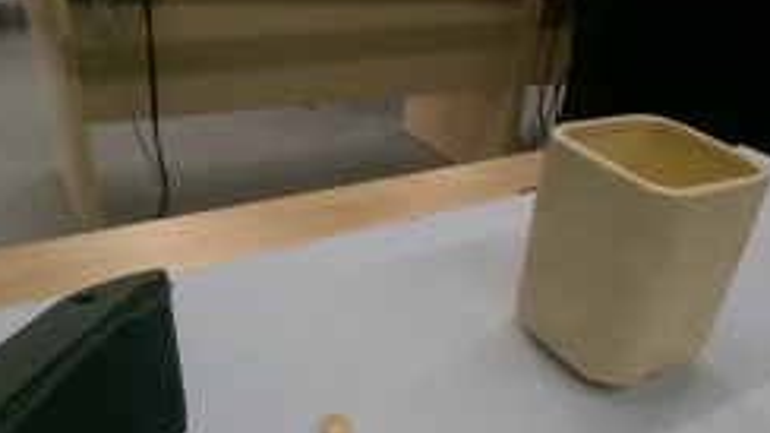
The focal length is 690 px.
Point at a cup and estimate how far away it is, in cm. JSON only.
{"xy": [651, 194], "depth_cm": 28.0}
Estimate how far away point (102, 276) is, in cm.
40.9
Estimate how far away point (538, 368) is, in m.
0.352
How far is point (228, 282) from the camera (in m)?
0.386
